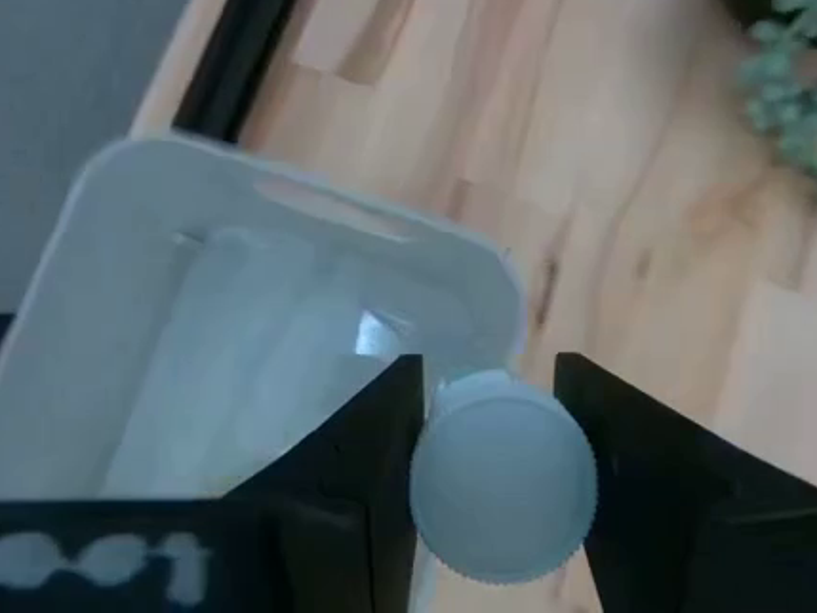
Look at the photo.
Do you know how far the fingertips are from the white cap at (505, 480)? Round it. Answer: 0.03 meters
